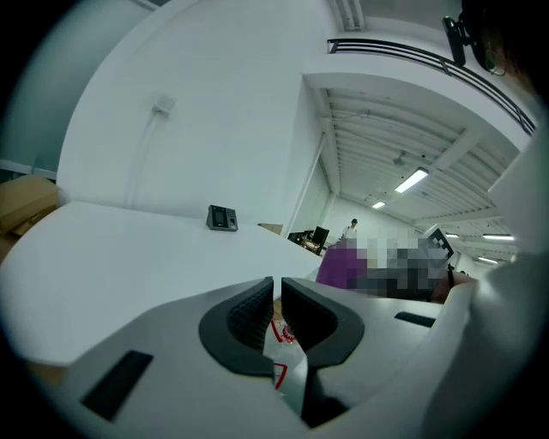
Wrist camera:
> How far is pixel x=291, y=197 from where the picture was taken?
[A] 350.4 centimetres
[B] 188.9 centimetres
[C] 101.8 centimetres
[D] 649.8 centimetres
[B] 188.9 centimetres
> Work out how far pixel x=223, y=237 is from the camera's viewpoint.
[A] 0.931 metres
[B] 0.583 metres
[B] 0.583 metres
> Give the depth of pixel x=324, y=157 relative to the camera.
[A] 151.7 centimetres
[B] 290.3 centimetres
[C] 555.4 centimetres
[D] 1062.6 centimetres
[B] 290.3 centimetres
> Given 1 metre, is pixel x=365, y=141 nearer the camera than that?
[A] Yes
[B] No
[B] No
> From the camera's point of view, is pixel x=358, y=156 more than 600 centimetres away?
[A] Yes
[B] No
[B] No
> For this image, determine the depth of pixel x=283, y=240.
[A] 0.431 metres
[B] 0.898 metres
[B] 0.898 metres
